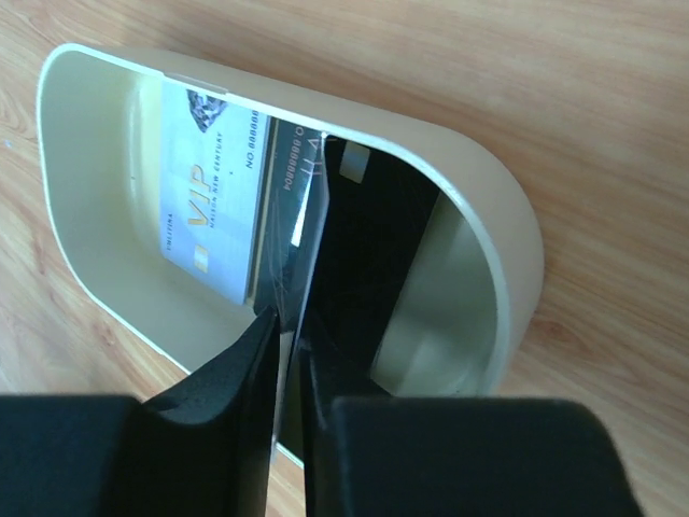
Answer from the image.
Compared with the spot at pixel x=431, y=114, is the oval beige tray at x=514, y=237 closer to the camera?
Yes.
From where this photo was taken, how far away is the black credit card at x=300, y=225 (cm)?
14.2 centimetres.
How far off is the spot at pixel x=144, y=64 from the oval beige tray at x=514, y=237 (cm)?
11.3 centimetres.
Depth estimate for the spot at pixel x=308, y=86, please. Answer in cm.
15.2 centimetres.
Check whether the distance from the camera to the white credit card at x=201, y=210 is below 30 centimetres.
Yes.
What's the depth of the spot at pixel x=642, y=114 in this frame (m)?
0.107 metres.
